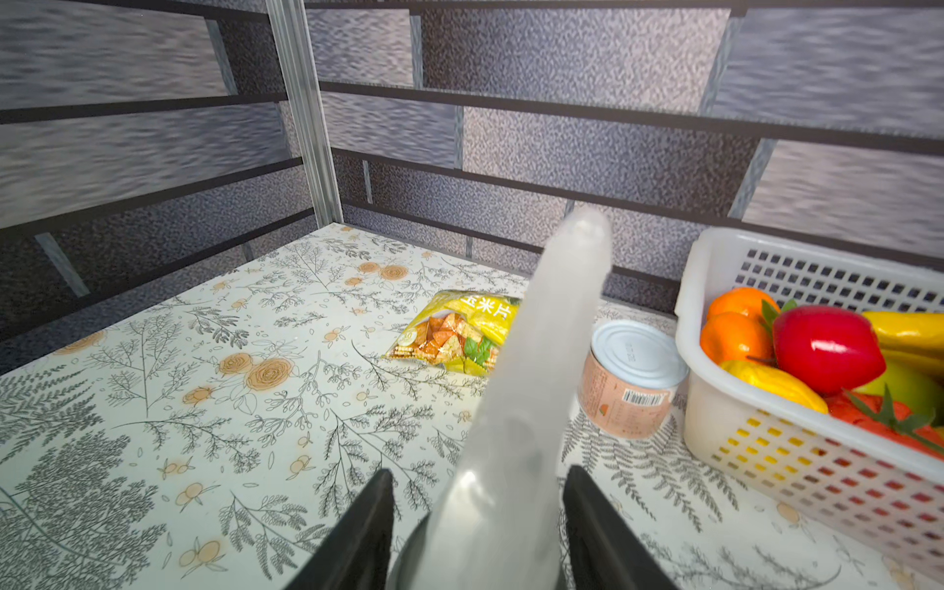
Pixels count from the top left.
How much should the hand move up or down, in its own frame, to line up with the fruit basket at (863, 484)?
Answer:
down: 82 mm
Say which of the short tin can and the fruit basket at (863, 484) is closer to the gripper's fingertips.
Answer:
short tin can
